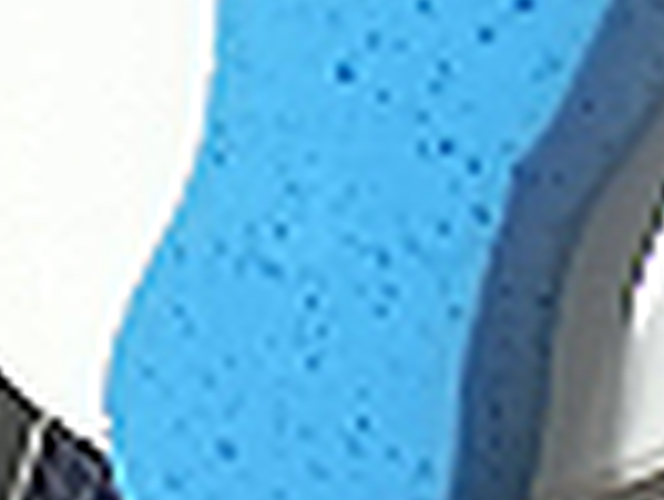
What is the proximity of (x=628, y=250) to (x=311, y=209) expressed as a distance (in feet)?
0.28

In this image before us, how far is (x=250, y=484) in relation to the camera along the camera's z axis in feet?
0.80

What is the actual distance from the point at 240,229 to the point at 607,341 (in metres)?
0.10

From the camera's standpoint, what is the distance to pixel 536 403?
0.25 m

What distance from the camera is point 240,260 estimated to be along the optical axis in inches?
9.57

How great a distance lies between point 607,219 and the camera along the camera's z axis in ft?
0.80

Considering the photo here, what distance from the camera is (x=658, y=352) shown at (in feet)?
0.79

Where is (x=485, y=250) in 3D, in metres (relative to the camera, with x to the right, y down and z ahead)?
(0.034, 0.000, 0.205)

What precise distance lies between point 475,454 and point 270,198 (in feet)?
0.27

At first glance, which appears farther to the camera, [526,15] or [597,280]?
[597,280]

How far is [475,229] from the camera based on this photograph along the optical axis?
205 millimetres

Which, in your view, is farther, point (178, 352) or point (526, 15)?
point (178, 352)

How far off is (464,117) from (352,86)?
0.03m

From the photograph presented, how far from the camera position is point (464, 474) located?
0.22 metres

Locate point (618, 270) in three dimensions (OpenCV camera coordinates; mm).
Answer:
(74, 5, 244)

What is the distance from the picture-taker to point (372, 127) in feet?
0.72

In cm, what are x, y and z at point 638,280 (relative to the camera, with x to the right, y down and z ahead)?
(7.9, 0.7, 24.2)

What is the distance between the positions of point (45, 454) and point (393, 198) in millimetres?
1032

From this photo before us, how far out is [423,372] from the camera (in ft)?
0.70

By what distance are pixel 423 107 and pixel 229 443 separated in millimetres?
107
